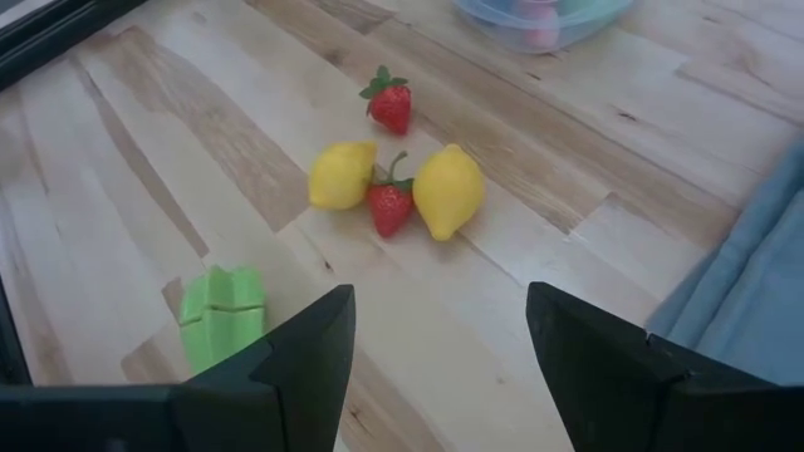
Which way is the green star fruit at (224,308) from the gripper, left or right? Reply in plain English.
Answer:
My answer: left.
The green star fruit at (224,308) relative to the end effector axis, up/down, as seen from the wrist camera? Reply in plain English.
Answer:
Nudge it 0.068 m down.
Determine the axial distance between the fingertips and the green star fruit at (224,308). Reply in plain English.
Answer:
The green star fruit at (224,308): 0.104 m.
